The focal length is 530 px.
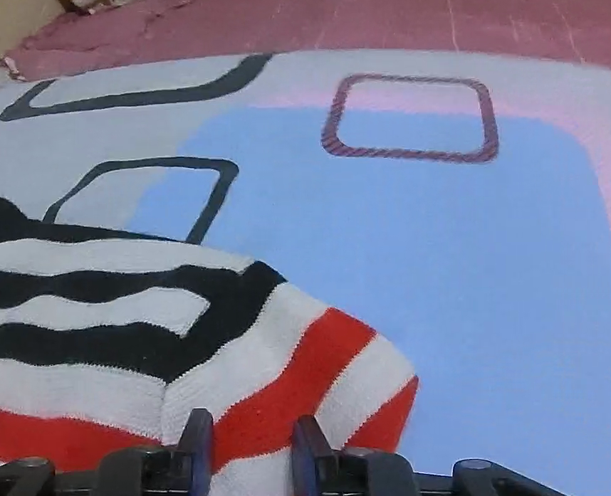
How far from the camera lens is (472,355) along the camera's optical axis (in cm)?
19.2

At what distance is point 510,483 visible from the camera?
0.081m

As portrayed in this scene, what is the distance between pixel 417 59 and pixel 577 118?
0.138 meters

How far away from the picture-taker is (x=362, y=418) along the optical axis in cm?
14.9

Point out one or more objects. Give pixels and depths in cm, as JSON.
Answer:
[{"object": "sheet", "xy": [470, 272], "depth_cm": 22.3}]

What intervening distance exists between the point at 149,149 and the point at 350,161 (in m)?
0.132

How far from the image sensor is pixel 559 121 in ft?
1.032

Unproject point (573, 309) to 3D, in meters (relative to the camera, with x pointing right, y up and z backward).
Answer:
(0.113, -0.023, -0.202)

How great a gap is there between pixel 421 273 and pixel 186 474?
6.15 inches

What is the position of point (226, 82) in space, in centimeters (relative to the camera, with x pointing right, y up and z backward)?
(-5.9, 12.8, -39.5)

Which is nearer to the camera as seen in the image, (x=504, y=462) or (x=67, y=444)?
(x=67, y=444)

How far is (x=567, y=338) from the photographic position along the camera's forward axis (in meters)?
0.192

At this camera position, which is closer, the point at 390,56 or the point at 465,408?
the point at 465,408

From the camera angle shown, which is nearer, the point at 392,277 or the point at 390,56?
the point at 392,277

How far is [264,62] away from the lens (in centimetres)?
41.9

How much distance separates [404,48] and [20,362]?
3.259 feet

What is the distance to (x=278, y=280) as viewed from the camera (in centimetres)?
19.3

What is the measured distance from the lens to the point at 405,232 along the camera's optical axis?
0.248 metres
